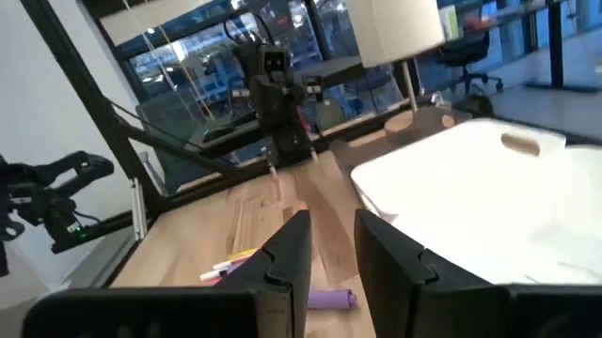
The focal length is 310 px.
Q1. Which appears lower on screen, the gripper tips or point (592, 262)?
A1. point (592, 262)

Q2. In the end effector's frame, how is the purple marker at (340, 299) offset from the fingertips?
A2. right: 2.2 centimetres, down: 17.0 centimetres, forward: 14.1 centimetres

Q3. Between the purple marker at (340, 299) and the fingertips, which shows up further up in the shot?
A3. the fingertips

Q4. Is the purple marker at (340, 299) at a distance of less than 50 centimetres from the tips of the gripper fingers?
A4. yes

